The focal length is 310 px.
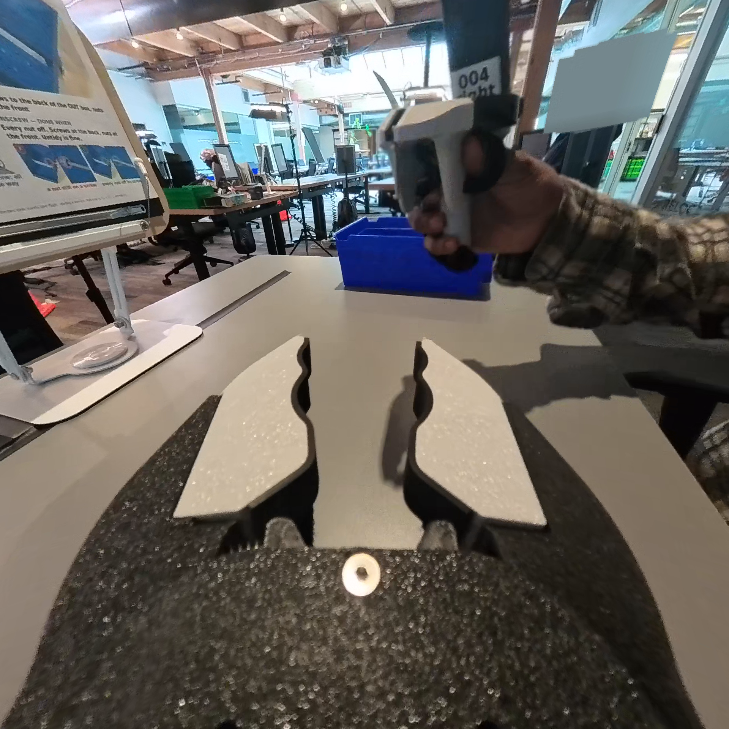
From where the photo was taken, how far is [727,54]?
2595 mm

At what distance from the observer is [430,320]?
0.49m

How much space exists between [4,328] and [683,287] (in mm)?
1360

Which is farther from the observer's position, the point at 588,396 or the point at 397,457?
the point at 588,396

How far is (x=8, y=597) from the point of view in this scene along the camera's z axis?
0.19 m

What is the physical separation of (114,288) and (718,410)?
1084 mm

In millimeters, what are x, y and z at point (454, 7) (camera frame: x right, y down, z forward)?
(64, -256, 219)

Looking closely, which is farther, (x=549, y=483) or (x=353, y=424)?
(x=353, y=424)

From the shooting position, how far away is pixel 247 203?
230.7cm

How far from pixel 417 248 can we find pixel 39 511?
56.0 centimetres

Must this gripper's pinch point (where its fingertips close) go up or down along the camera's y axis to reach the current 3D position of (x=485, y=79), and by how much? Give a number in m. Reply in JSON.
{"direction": "up", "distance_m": 0.215}

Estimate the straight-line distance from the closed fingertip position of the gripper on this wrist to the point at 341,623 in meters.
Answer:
0.11

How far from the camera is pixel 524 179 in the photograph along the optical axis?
246 millimetres

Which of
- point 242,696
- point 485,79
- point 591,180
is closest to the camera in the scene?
point 242,696

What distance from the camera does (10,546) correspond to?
8.46 inches

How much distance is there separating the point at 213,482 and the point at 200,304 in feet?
1.98

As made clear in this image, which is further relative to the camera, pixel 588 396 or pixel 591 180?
pixel 591 180

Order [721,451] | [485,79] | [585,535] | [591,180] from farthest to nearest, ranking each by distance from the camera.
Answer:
[591,180], [721,451], [485,79], [585,535]

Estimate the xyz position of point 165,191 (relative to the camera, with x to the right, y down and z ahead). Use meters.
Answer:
(-1.380, -1.201, 2.123)

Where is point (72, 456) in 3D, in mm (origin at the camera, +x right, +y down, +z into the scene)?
(-267, 85, 280)

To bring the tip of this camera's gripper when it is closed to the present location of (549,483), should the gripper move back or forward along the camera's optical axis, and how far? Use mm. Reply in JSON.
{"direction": "back", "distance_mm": 75}

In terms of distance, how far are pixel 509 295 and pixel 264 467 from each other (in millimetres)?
587

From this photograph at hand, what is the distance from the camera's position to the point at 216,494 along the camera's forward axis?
0.07m

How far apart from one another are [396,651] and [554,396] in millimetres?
346

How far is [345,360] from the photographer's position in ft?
1.32

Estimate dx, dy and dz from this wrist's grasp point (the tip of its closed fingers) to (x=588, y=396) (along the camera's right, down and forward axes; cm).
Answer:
(23.8, 4.3, 18.0)

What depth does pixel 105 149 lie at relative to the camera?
370 mm
